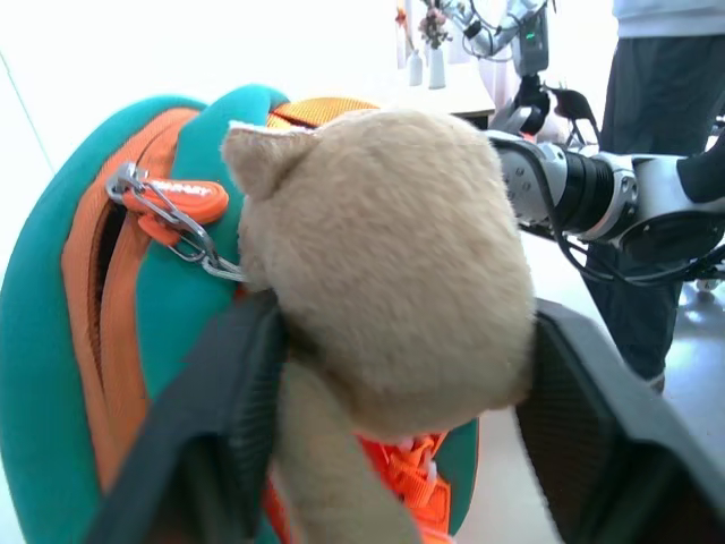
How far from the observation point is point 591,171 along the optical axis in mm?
303

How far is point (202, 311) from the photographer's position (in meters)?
0.095

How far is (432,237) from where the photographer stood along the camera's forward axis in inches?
3.01

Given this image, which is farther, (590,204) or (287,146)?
(590,204)

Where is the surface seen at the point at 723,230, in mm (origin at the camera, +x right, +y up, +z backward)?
(251, 30, -306)

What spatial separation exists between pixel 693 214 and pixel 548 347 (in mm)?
301

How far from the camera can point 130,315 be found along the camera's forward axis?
98mm

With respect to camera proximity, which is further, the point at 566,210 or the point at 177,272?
the point at 566,210

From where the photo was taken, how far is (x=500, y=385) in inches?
3.11

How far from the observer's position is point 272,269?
8.5 cm

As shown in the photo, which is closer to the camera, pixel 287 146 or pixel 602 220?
pixel 287 146

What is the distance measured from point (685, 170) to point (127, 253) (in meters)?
0.347

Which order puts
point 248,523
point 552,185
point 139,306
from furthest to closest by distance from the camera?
point 552,185 → point 139,306 → point 248,523

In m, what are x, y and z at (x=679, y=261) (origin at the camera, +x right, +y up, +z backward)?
(0.240, 0.010, -0.335)

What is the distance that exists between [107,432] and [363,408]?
6.0 cm

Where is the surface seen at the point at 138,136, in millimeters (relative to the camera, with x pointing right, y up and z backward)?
(-64, 39, -126)

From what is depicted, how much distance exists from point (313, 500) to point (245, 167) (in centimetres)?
5.8

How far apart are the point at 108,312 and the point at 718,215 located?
361 mm

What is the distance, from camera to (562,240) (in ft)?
1.027

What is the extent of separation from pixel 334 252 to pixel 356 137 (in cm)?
2.2

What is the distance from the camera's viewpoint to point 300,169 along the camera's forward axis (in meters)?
0.085

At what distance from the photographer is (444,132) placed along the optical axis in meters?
0.083

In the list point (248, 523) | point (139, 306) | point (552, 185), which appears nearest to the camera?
point (248, 523)
